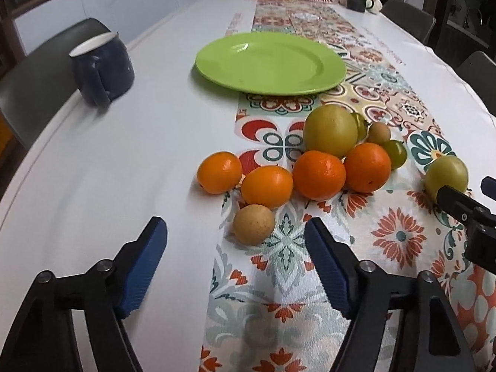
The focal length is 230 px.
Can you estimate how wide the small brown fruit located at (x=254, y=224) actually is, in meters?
0.026
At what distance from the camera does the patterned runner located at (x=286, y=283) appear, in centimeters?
13.3
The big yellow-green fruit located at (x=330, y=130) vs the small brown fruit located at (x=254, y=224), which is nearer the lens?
small brown fruit
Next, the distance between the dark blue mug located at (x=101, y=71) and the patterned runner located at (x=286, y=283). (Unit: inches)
12.2
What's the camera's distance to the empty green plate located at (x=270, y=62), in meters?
0.321
